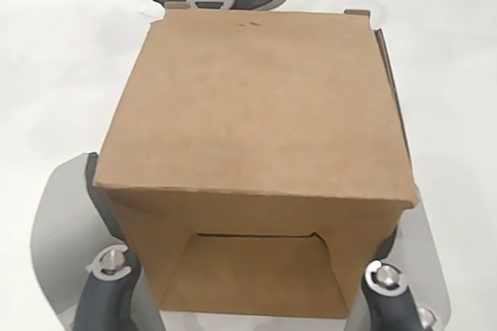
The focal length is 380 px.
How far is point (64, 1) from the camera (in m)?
0.311
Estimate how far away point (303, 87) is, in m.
0.114
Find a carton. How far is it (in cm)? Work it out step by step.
Pixel: (256, 130)
Edge pixels: (98, 160), (411, 166)
Apparent size = sqrt((411 - 98)^2 + (166 - 160)^2) = 313 px
Real size: about 7.9 cm
Distance = focal length * real size / apparent size = 380 * 7.9 / 313 = 9.6 cm
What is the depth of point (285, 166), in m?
0.093
